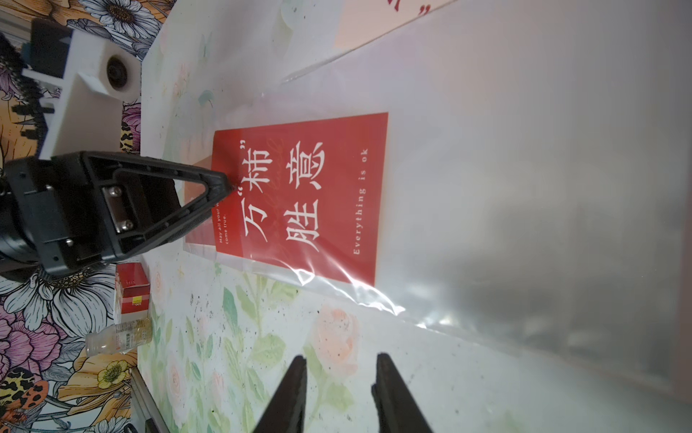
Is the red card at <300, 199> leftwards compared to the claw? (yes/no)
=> Yes.
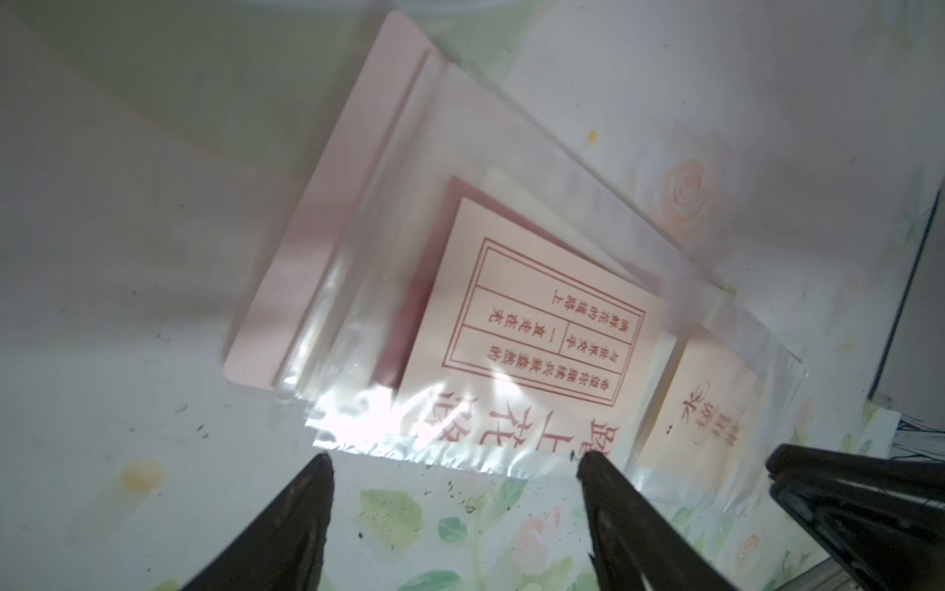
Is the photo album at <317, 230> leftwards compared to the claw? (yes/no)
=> Yes.
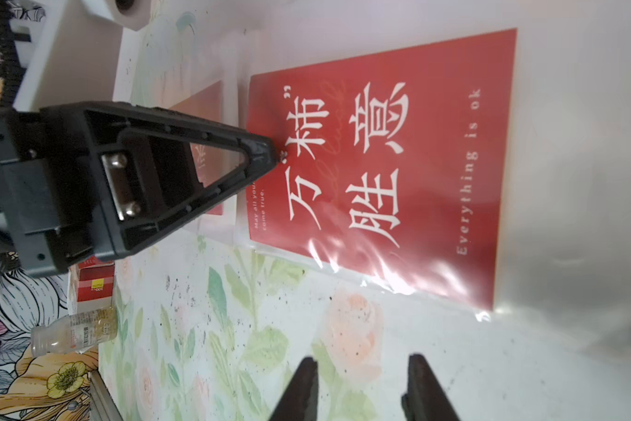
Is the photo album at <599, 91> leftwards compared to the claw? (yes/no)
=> No.
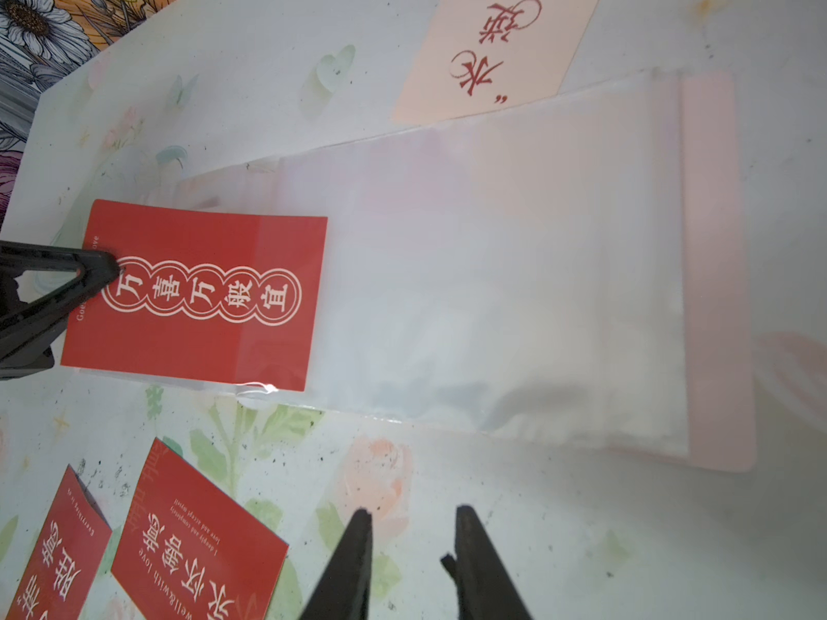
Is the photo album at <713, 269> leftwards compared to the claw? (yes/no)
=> No.
